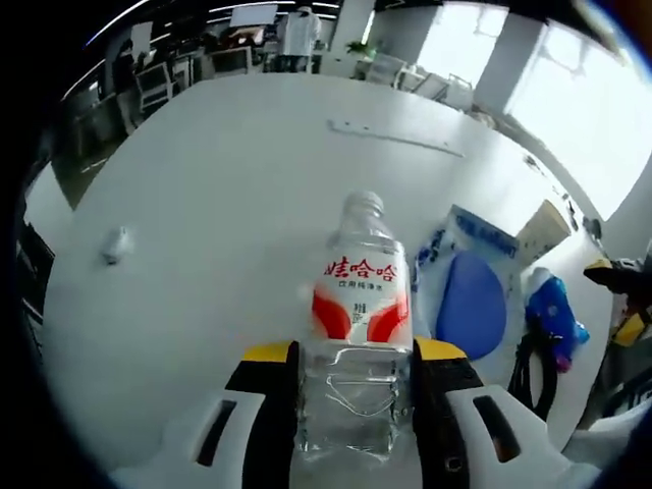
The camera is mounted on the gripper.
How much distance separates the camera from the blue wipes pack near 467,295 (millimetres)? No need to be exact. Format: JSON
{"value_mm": 162}
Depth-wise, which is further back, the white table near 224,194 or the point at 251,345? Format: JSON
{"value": "white table near 224,194"}
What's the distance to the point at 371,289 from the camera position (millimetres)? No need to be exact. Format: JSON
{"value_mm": 97}
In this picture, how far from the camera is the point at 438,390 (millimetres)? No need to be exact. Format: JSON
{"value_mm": 63}
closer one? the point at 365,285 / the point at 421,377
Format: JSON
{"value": "point at 421,377"}
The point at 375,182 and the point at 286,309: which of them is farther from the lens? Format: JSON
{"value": "point at 375,182"}
